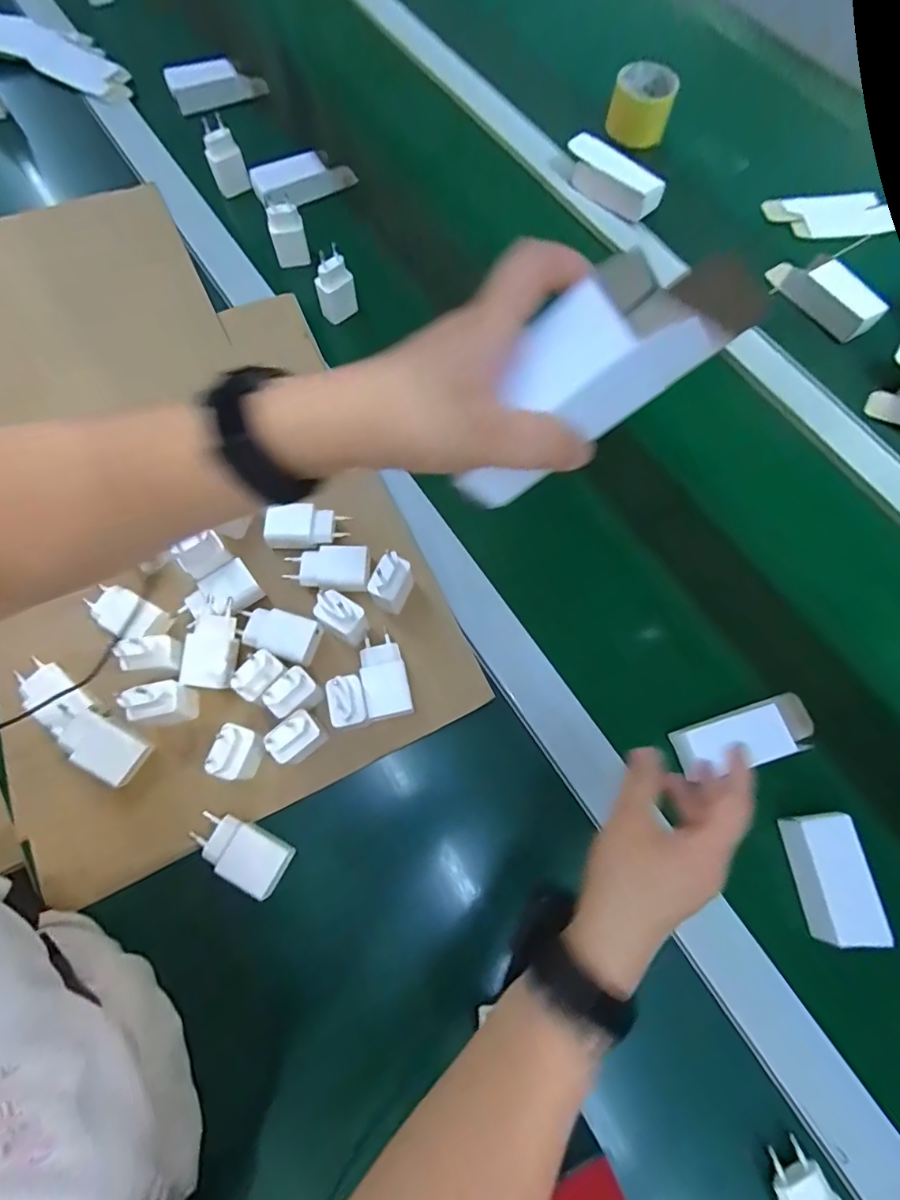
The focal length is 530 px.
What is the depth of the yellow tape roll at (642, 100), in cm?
73.3
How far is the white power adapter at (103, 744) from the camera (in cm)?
44.1
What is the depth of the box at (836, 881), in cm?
42.7
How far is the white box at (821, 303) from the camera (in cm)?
63.2
